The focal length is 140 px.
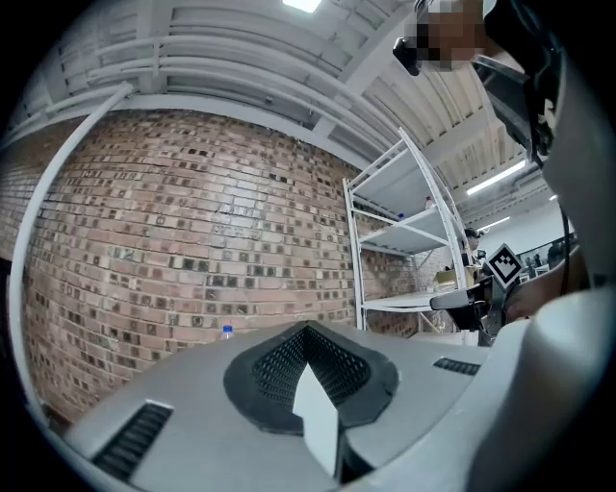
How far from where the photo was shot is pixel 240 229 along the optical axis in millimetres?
699

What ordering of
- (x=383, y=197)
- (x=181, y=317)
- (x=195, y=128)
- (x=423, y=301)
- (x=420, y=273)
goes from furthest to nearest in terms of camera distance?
(x=420, y=273)
(x=383, y=197)
(x=195, y=128)
(x=423, y=301)
(x=181, y=317)

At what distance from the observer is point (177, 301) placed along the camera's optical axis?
1.554 feet

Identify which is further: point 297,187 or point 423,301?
point 297,187

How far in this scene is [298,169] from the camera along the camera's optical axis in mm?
1016

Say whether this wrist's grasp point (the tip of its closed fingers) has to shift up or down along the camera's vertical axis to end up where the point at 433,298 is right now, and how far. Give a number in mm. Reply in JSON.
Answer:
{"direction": "down", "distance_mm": 56}

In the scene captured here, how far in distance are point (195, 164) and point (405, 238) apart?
4.710ft

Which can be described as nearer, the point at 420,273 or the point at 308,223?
the point at 308,223

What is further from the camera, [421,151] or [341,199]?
[421,151]

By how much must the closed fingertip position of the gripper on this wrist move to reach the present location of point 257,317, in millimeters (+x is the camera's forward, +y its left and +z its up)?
(508, 244, -287)

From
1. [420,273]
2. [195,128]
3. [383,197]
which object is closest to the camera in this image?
[195,128]

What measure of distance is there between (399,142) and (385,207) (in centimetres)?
71.0

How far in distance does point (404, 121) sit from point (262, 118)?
1.703 meters

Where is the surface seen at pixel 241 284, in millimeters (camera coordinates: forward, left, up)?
(627, 310, -187)

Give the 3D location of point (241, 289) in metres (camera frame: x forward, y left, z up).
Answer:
(0.622, 0.309, -0.209)

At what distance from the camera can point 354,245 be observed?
969 millimetres

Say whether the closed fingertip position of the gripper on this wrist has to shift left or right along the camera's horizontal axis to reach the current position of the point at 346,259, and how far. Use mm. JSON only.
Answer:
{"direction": "right", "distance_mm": 249}

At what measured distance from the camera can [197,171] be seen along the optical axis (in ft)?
2.158

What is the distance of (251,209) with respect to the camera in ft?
2.493

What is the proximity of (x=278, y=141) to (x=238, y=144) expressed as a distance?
13.08 inches

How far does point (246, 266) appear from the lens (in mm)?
665

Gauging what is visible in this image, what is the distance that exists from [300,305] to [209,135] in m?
1.234

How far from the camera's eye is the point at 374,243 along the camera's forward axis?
1.065 metres

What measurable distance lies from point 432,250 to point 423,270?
0.500 meters

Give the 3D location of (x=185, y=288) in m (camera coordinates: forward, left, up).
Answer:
(0.505, 0.528, -0.191)

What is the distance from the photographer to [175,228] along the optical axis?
54.5 cm

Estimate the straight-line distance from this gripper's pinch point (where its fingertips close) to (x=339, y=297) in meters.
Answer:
0.823
